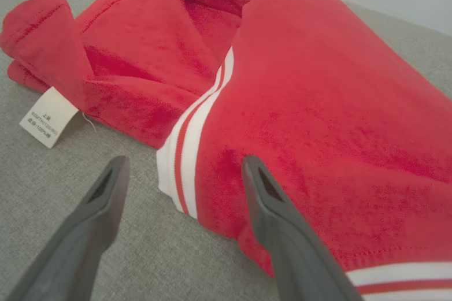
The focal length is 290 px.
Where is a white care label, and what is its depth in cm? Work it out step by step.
Pixel: (46, 119)
Edges: (34, 136), (65, 98)
Span in pixels = √((65 − 34)² + (136 − 98)²) = 49 px
Actual span ≈ 3.1 cm
Distance from the camera = focal length × actual span ÷ span in pixels = 290 × 3.1 ÷ 49 = 18.3 cm
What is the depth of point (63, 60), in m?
0.18
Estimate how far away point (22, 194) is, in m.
0.16
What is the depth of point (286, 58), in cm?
15.5
